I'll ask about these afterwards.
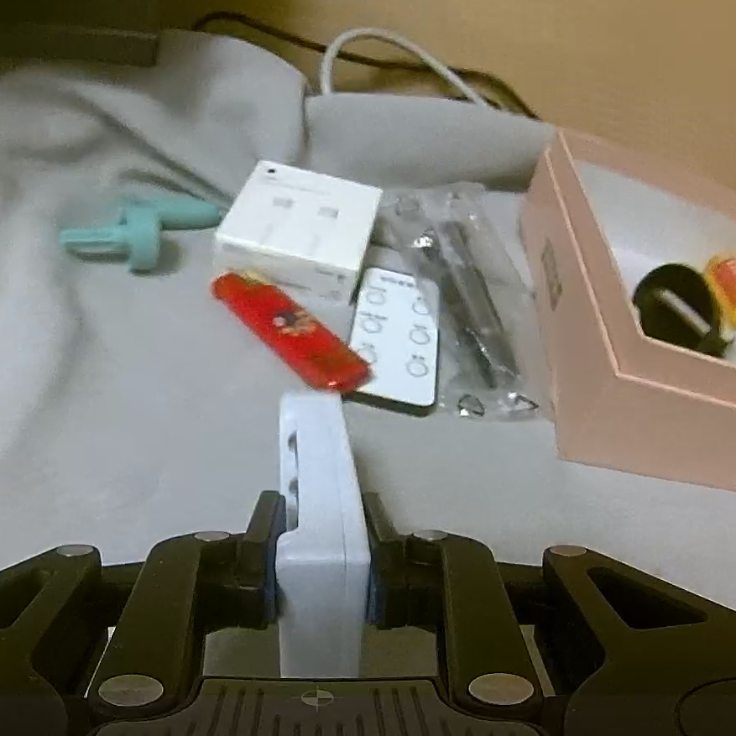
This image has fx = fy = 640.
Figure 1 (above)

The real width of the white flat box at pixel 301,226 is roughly 67 mm.
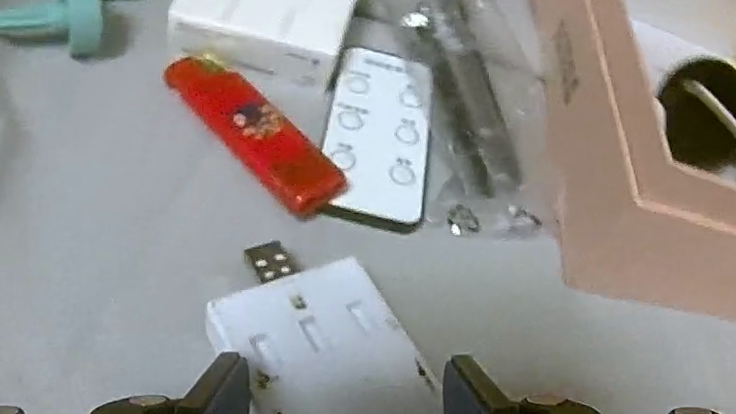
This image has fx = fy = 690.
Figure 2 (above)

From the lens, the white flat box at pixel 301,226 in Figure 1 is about 293 mm away.
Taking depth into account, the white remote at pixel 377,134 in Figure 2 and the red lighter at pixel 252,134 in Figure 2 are 49 mm apart.
